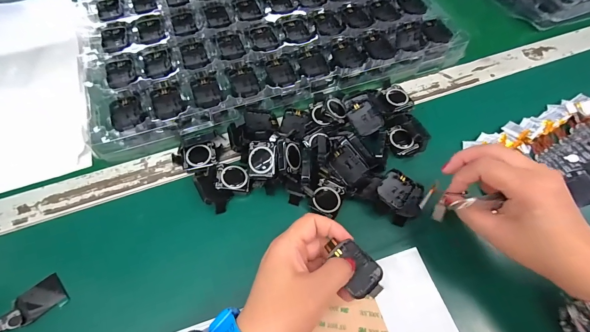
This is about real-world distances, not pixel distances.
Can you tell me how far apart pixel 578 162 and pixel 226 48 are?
44.7 cm

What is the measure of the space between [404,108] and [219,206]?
0.843 ft

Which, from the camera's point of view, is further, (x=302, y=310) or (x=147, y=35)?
(x=147, y=35)

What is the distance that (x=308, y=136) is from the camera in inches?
13.30

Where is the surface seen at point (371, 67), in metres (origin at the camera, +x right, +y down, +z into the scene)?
(0.101, -0.129, 0.391)

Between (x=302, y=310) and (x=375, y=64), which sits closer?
(x=302, y=310)

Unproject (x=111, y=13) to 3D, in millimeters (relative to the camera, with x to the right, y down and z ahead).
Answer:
(-256, -214, 415)

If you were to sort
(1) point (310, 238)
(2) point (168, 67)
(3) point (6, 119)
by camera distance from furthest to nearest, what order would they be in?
1. (3) point (6, 119)
2. (2) point (168, 67)
3. (1) point (310, 238)

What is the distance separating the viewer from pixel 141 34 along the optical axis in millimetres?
397

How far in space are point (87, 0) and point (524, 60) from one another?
0.642 metres

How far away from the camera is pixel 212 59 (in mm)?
380

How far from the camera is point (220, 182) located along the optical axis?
313 millimetres

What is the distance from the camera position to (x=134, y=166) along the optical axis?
336 millimetres

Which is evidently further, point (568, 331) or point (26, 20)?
point (26, 20)

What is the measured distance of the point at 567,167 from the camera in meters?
0.340

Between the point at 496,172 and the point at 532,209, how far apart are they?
35 mm

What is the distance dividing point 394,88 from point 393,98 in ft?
0.059

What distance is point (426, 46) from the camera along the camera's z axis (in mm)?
399

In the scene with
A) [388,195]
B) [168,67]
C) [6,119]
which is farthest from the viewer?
[6,119]

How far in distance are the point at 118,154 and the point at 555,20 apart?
2.161 ft

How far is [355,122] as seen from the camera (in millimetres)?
353

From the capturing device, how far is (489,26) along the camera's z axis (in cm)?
56.3

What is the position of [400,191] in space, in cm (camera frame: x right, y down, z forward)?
(11.1, 2.7, 31.4)
